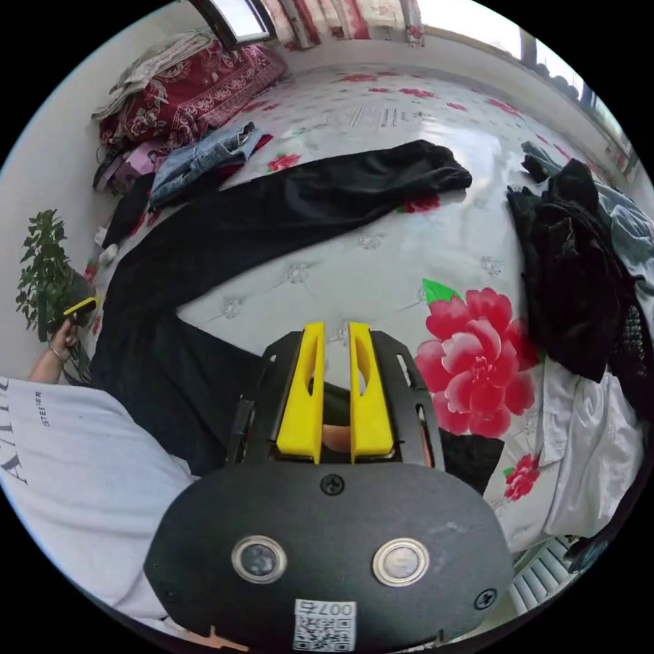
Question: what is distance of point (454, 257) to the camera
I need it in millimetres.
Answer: 239

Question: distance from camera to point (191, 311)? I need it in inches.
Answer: 12.3

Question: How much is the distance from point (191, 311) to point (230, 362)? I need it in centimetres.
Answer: 14.0

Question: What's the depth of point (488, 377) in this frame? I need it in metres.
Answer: 0.196

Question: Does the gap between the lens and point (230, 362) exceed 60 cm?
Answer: no

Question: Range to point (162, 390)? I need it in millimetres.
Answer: 259

